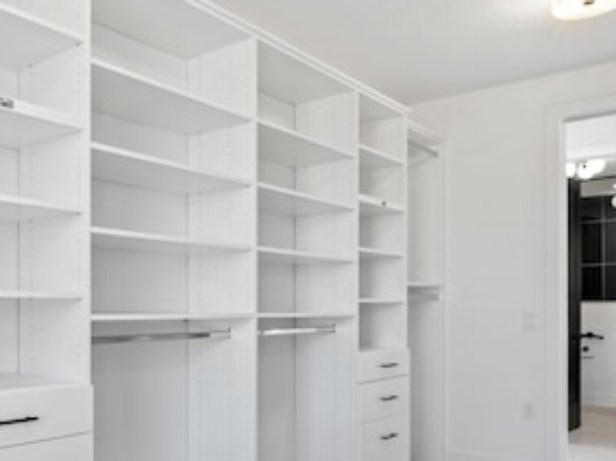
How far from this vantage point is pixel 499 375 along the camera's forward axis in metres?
4.53

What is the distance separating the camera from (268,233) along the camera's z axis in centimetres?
358

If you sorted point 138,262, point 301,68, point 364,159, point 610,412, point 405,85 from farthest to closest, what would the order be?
point 610,412 → point 405,85 → point 364,159 → point 301,68 → point 138,262

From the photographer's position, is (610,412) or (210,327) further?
(610,412)

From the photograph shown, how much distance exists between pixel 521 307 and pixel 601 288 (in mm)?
4396

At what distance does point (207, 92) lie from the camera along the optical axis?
2927 millimetres

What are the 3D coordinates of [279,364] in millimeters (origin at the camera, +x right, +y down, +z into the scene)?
(-167, 742, 3593)

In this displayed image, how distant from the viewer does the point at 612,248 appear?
8.48 meters

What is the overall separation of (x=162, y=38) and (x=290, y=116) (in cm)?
114

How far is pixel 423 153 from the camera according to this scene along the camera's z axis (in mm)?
4922

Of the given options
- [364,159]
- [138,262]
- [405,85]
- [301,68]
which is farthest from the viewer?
[405,85]

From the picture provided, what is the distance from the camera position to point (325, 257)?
328cm

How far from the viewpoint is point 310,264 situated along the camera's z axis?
11.9 ft

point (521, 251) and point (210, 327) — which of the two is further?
point (521, 251)

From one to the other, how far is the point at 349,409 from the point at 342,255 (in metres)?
0.82

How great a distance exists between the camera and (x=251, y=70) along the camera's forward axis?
111 inches

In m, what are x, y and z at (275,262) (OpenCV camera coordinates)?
(-0.19, 0.18, 3.58)

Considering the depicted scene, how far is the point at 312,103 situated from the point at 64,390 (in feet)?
7.64

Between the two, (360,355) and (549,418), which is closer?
(360,355)

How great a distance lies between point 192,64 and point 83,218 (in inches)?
49.1

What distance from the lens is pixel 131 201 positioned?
2.71m

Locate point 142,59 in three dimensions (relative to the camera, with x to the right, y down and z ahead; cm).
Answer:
(-72, -73, 282)

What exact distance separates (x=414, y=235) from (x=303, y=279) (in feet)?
4.85
